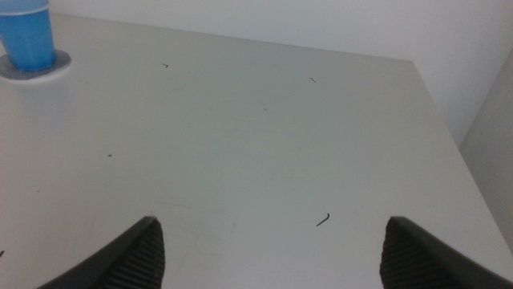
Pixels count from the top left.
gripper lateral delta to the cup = left 10.8 inches
